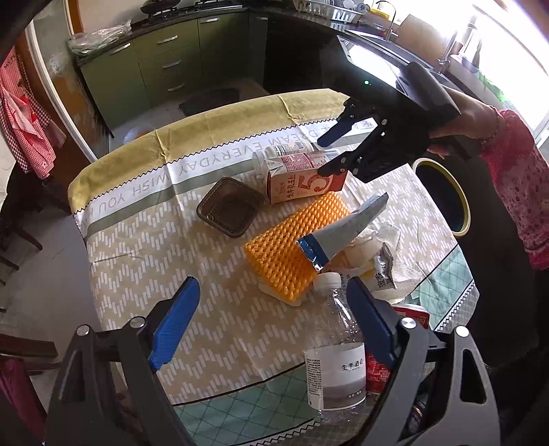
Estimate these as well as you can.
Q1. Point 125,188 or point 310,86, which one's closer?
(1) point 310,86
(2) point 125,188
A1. (2)

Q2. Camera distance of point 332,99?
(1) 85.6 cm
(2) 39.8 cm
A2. (2)

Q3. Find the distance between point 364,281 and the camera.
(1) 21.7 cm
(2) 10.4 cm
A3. (1)

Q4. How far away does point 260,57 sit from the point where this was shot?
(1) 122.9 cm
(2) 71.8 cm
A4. (1)

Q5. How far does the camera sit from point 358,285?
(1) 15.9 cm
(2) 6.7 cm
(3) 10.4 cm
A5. (3)

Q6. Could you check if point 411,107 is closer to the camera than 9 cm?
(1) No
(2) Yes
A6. (1)

